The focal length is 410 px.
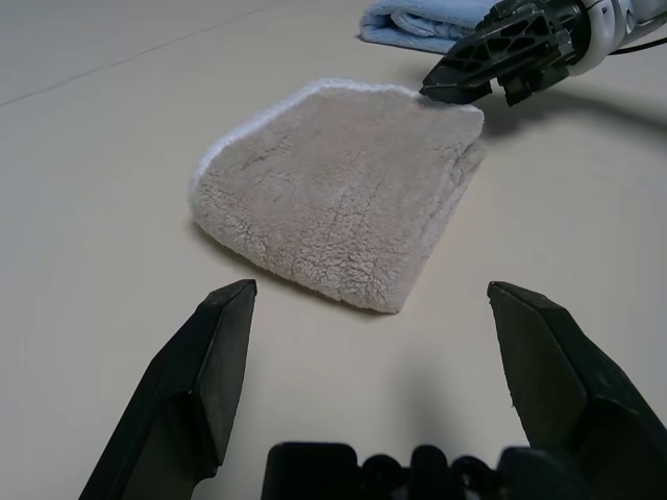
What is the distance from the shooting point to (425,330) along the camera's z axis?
0.638 ft

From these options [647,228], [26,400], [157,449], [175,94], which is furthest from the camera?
[175,94]

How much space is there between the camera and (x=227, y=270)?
21.3cm

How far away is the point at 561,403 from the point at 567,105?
0.368 meters

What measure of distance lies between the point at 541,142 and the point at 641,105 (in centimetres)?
13.8

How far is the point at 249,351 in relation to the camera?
180 millimetres

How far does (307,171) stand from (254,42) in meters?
0.305

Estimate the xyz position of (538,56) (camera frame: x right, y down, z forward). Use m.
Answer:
(0.133, -0.129, 0.262)

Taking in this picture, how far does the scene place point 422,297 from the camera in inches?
8.19

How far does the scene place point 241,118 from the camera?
1.086 feet

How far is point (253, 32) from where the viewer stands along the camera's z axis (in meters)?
0.479

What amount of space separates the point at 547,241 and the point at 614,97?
24.3 centimetres

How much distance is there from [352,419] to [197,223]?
13.2 centimetres

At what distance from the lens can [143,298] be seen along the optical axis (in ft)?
0.656

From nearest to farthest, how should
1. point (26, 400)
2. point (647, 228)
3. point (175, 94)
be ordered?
1. point (26, 400)
2. point (647, 228)
3. point (175, 94)

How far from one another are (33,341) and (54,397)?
3.4 centimetres

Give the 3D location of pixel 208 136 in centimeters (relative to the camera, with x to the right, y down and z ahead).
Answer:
(-9.3, -9.0, 30.9)

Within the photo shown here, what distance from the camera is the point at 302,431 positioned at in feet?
0.524

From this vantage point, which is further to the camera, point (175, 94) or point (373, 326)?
point (175, 94)

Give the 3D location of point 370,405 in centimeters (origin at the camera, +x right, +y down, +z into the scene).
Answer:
(1.5, 6.1, 16.8)

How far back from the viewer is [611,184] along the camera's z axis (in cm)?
28.1

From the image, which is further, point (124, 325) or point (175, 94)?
point (175, 94)

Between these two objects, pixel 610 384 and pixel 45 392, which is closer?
pixel 610 384
